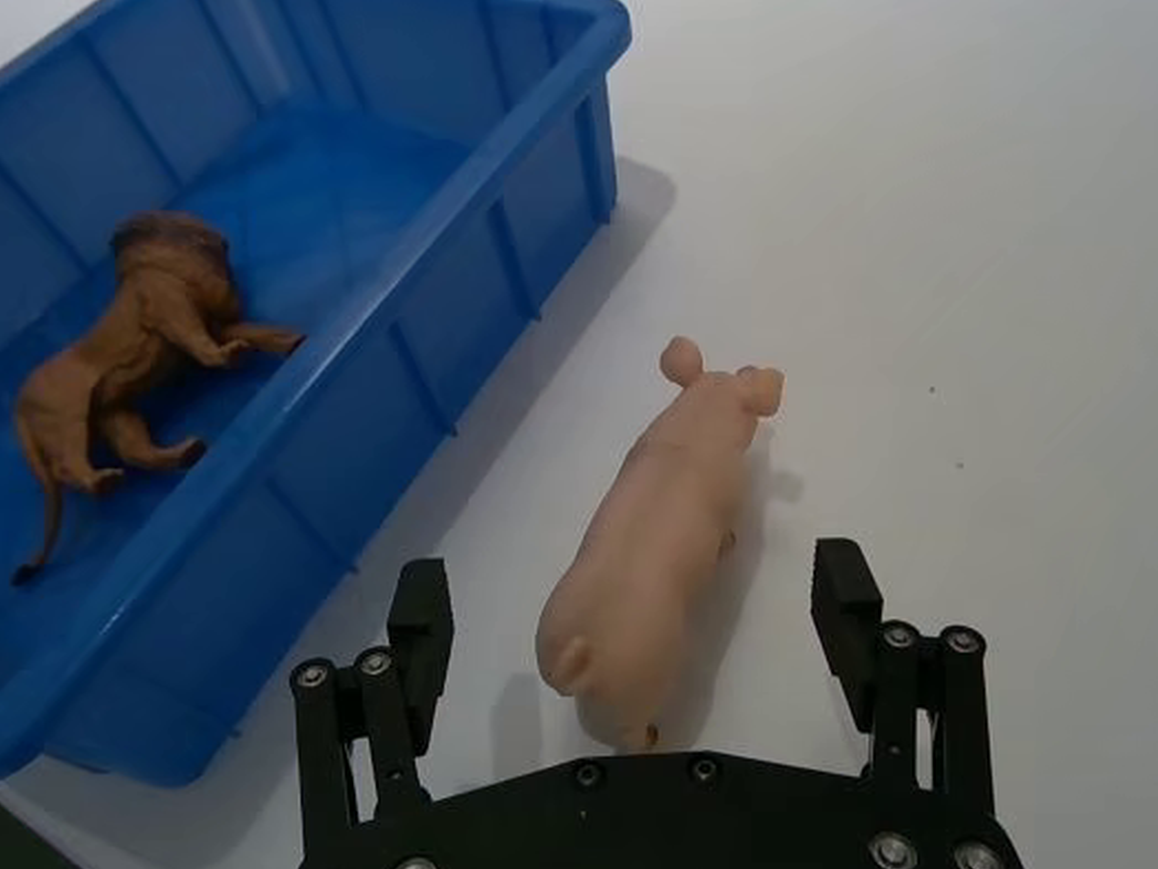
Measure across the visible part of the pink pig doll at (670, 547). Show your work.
Real size: about 3.1 cm
Endpoints: (592, 517), (722, 568)
Apparent size = sqrt((722 - 592)^2 + (568 - 517)^2) = 140 px
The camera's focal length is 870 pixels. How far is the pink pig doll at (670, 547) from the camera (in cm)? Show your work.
Distance = focal length * real size / apparent size = 870 * 3.1 / 140 = 19.3 cm
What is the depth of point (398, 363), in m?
0.218
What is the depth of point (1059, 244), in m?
0.277
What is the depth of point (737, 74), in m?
0.345
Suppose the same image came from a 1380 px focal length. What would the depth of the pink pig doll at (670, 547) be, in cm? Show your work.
Distance = focal length * real size / apparent size = 1380 * 3.1 / 140 = 30.6 cm
